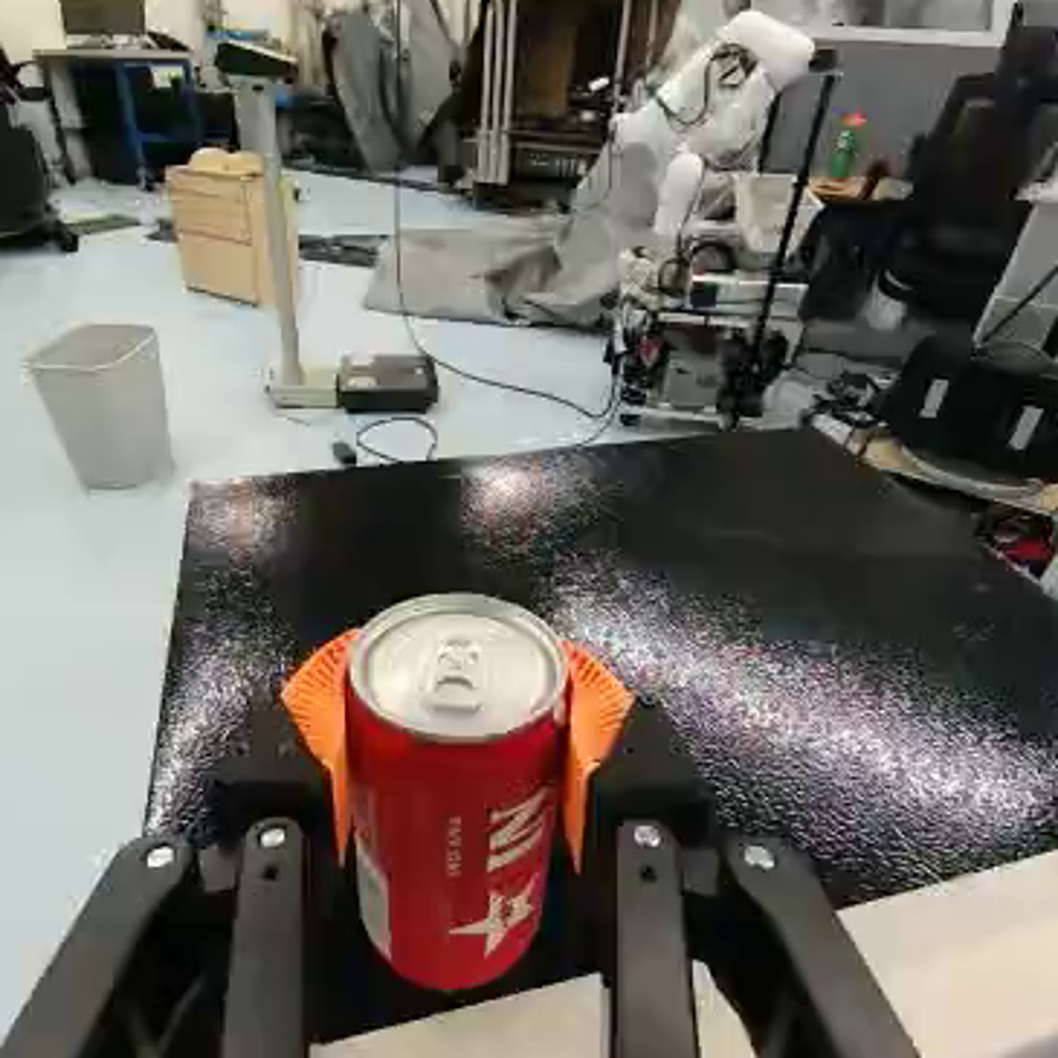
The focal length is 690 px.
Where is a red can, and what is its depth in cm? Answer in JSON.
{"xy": [459, 830], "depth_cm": 16.9}
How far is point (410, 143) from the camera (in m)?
7.192
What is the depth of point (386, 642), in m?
0.181
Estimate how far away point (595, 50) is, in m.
4.410
